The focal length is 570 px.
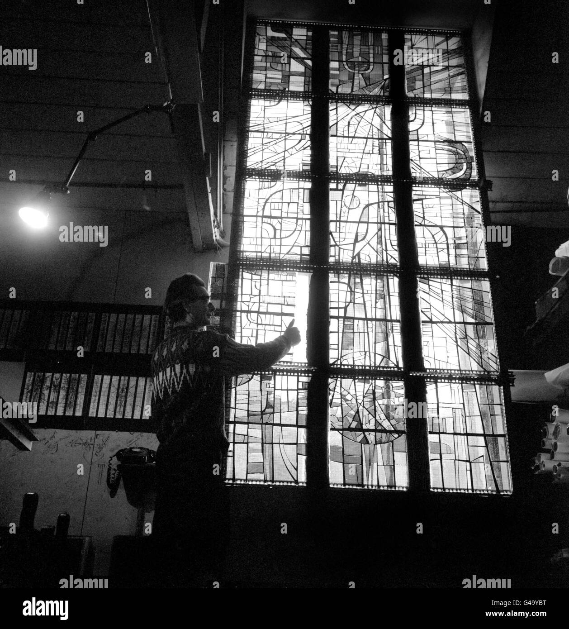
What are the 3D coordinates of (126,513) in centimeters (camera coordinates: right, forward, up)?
(-101, 364, -127)

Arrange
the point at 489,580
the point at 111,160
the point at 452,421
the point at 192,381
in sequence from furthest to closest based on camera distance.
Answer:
the point at 111,160 → the point at 452,421 → the point at 489,580 → the point at 192,381

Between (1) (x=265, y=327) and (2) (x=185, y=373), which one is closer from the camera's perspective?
(2) (x=185, y=373)

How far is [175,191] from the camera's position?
4438mm

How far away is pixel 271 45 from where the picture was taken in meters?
5.08

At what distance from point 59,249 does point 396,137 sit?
2.85m

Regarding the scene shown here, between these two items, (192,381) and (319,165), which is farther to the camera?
(319,165)

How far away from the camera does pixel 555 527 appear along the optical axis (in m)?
3.33

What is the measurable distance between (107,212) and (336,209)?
1849mm

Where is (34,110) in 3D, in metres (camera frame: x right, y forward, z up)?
(-1.74, 3.97, 1.42)

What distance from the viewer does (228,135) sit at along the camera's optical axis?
4.67m

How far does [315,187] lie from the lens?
4.38 meters

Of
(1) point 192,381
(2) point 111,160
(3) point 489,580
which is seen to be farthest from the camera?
(2) point 111,160

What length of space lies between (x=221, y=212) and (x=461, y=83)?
8.01ft

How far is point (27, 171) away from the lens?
4387 millimetres

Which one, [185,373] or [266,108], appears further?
[266,108]

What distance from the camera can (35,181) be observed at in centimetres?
444

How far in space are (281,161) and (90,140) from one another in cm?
148

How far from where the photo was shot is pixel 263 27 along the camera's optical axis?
5.16 metres

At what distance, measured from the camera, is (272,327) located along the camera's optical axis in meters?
3.85

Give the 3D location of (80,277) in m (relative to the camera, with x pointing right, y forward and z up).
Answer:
(-1.57, 4.39, 0.29)

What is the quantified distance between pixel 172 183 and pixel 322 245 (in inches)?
50.6

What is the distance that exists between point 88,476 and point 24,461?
0.44m
